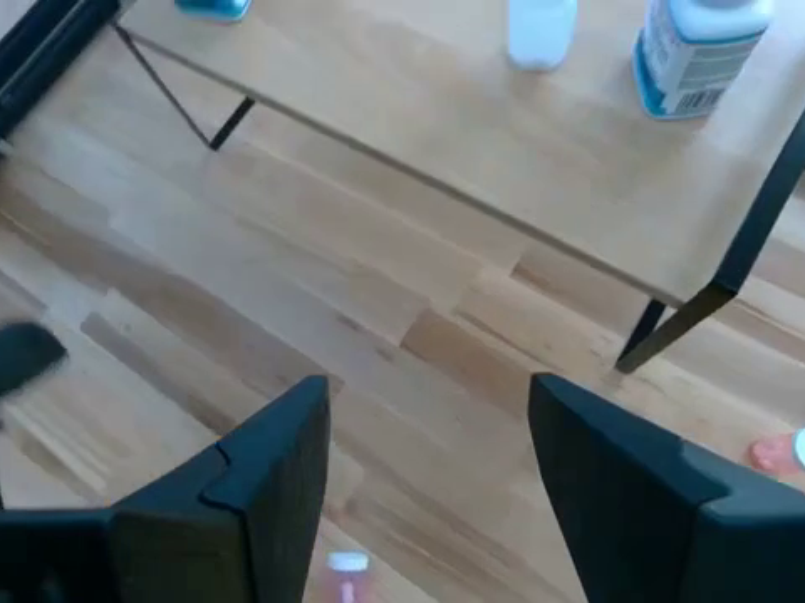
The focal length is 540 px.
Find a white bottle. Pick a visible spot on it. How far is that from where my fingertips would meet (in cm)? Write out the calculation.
Where the fingertips would meet: pixel (441, 395), depth ≈ 10.9 cm
White bottle: pixel (701, 34), depth ≈ 22.5 cm
Forward = object depth - fingertip depth = 22.5 - 10.9 = 11.6 cm
Right of the fingertips ≈ 12.1 cm
Down from the fingertips ≈ -13.2 cm
Total distance = √(forward² + right² + down²) = √(11.6² + 12.1² + (-13.2)²) = 21.3 cm
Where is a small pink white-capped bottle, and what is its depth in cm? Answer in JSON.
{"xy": [347, 561], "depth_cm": 37.0}
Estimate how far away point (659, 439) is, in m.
0.075
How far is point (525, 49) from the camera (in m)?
0.288
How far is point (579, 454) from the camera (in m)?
0.084
